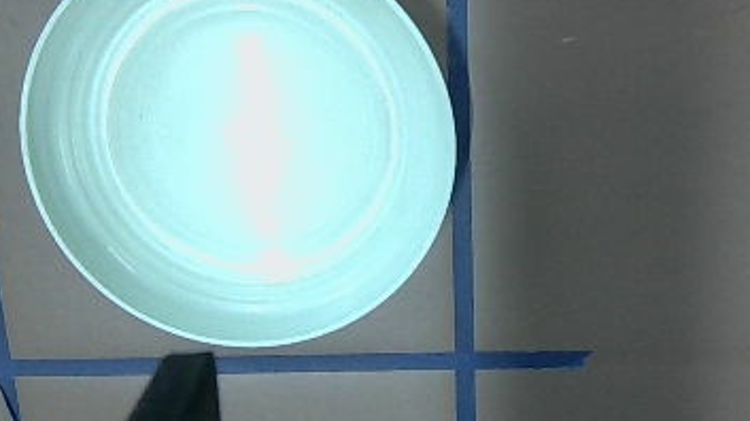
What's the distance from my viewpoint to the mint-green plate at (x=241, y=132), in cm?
47.0
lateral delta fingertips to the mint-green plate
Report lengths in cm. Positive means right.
-11.5
